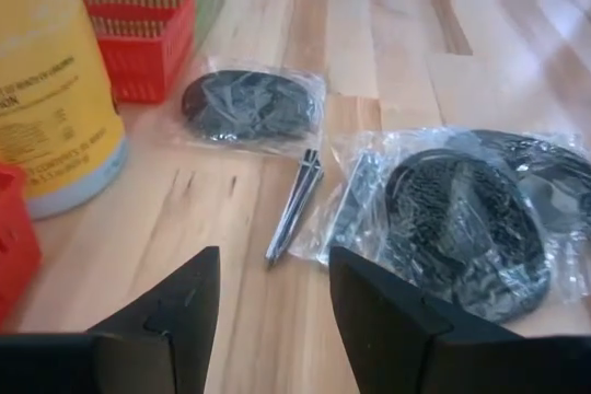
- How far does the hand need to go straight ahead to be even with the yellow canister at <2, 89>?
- 5.8 cm.
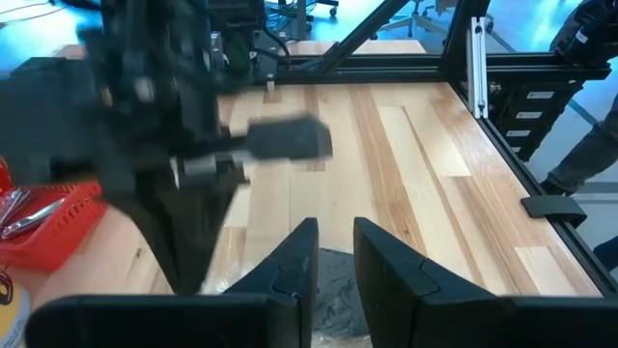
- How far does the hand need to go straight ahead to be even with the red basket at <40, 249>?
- 12.6 cm.
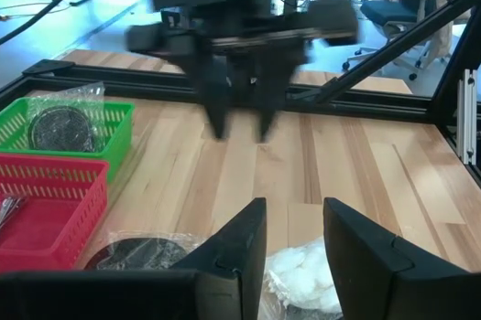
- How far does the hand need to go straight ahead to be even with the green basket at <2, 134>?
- 24.8 cm.
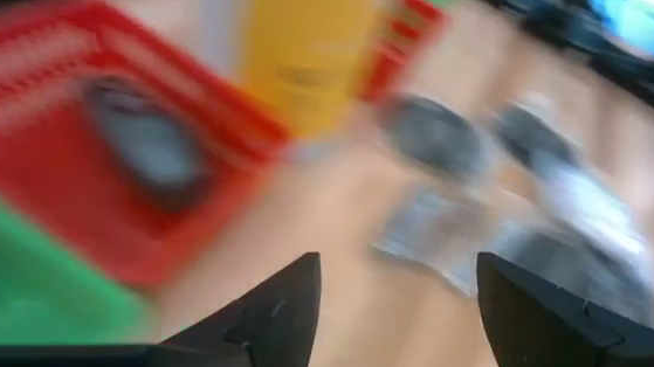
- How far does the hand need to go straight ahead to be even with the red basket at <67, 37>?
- 13.6 cm.
